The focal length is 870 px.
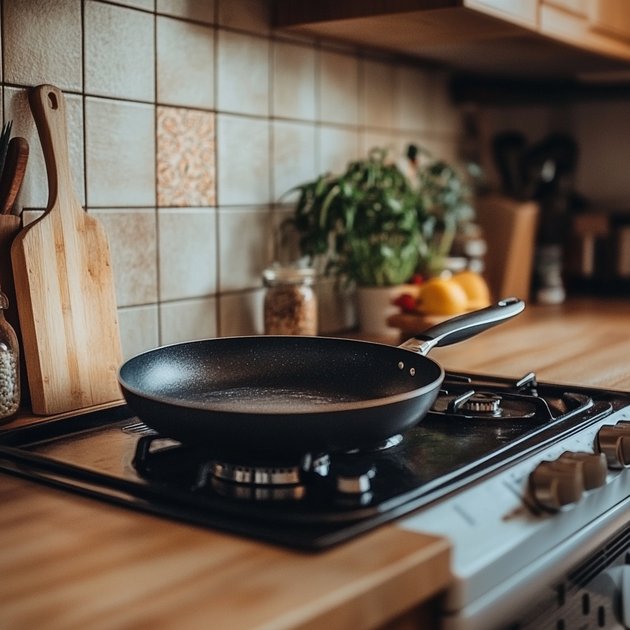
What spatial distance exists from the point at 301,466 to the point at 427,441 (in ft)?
0.70

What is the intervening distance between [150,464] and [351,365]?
1.06 feet

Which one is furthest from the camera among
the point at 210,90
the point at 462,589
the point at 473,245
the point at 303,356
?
the point at 473,245

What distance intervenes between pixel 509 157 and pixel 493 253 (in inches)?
12.0

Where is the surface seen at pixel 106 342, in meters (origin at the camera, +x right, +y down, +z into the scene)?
(-0.26, 0.04, 1.09)

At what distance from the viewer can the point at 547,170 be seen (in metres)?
2.26

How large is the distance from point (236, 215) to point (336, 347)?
0.43 m

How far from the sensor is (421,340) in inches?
41.3

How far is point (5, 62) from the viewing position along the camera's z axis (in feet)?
3.38

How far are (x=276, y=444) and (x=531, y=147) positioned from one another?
1814mm

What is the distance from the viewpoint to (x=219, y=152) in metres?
1.38

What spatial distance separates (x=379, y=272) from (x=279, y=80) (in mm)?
396

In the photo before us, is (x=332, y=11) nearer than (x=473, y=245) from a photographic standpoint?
Yes

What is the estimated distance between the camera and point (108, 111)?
1.17 meters

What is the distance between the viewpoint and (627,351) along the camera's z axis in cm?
146

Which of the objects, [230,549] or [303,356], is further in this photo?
[303,356]

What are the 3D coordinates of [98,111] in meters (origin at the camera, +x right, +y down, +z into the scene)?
(-0.29, -0.27, 1.16)

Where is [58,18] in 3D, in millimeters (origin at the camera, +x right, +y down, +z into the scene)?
(-322, -371, 1095)

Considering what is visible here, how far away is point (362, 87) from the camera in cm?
171

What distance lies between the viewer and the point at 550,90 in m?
2.09

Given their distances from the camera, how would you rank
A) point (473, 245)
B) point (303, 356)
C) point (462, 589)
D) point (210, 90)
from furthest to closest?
point (473, 245)
point (210, 90)
point (303, 356)
point (462, 589)

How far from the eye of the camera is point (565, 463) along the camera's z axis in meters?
0.78

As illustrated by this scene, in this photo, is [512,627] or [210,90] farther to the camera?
[210,90]
